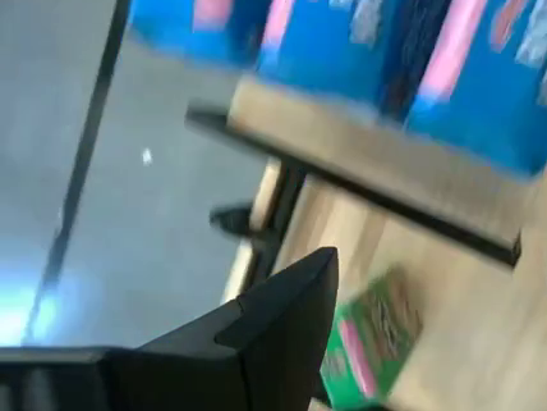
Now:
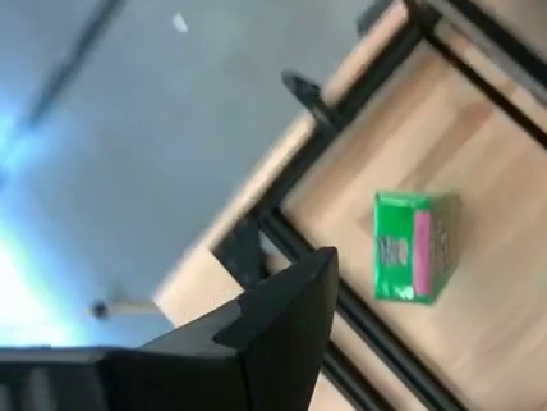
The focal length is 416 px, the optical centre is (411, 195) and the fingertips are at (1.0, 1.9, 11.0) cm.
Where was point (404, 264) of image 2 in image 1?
[346, 371]
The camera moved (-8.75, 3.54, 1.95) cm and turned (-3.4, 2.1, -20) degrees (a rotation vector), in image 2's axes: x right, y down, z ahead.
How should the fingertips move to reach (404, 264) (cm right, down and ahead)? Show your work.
Match in image 1: (346, 371)
Lens distortion: small
Without the rotation = (346, 371) rotated by (3.4, -2.1, 20) degrees = (281, 310)
Parallax in x = 281 − 404 = -123 px
Pixels from centre = 281 − 411 = -130 px
Depth = (focal length × move right − pixels from centre × move ahead) ÷ parallax = (416 × (-8.75) − (-130) × 1.95) ÷ (-123) = (-3640 − (-253.5)) ÷ (-123) = -3386.5 ÷ (-123) = 27.5 cm
Right of the camera = (x − centre x) × depth ÷ focal length = (404 − 411) × 27.5 ÷ 416 = -0.5 cm
Down from the camera = (y − centre y) × depth ÷ focal length = (264 − 195) × 27.5 ÷ 416 = 4.6 cm
Offset = (right, down, depth) − fingertips = (-0.5, 4.6, 27.5) − (1.0, 1.9, 11.0) = (-1.5, 2.7, 16.5) cm
Between the fingers? no
